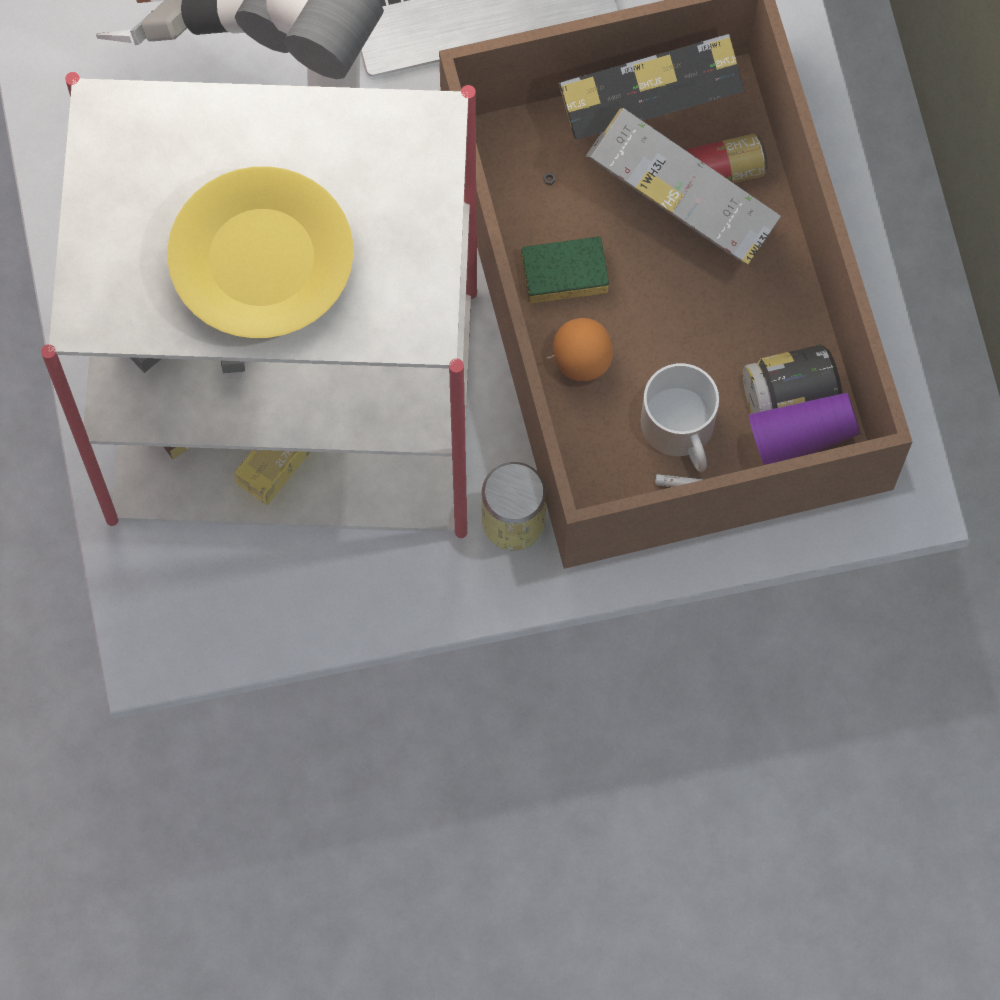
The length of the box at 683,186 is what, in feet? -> 0.7 feet
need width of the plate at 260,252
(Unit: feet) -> 0.6 feet
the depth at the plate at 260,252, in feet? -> 10.1 feet
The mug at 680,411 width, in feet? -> 0.3 feet
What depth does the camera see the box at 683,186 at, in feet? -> 11.4 feet
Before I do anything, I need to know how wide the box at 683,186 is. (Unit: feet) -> 0.2 feet
